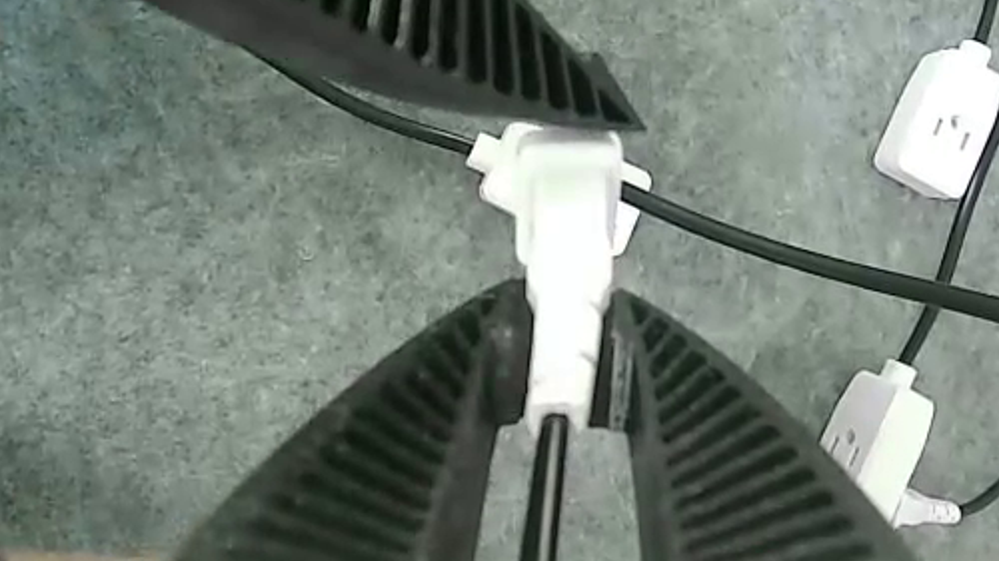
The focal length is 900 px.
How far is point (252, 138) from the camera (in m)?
0.274
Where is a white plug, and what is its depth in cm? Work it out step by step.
Position in the image: (948, 110)
Edge pixels: (912, 189), (980, 42)
Size in the image = √((980 - 912)² + (189 - 42)²) = 162 px
Real size ≈ 5.9 cm
Distance = focal length × real size / size in the image = 900 × 5.9 / 162 = 32.8 cm
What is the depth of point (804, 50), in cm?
32.7
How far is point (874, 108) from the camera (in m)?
0.336
